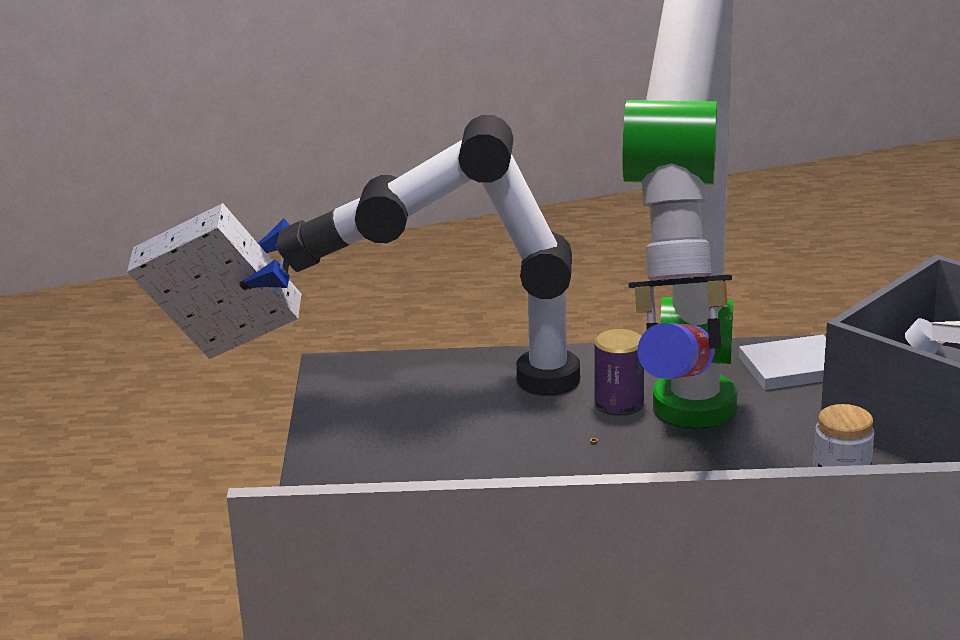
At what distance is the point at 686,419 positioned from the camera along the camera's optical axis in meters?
2.45

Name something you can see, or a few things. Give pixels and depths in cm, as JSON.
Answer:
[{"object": "cap", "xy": [922, 336], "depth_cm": 242.2}]

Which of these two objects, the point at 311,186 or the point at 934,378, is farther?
the point at 311,186

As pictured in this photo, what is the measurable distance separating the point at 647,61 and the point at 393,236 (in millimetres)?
2708

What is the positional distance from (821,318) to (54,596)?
207.4 cm

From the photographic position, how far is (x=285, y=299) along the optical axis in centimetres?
256.3

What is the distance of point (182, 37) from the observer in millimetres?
4491

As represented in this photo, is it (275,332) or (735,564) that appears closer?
(735,564)

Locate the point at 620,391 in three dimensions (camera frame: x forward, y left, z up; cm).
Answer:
(247.5, -20.8, -10.6)

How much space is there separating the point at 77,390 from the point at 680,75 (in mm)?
2551

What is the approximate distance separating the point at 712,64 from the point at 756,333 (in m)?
2.36

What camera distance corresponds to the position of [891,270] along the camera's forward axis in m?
4.58

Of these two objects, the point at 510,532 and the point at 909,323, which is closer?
the point at 510,532

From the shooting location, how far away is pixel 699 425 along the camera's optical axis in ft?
8.03

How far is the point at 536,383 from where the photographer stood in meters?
2.55

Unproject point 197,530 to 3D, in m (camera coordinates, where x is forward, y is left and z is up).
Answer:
(3.558, 0.600, -0.447)

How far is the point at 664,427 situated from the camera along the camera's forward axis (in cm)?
245.9

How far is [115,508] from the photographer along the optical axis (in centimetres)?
364.5
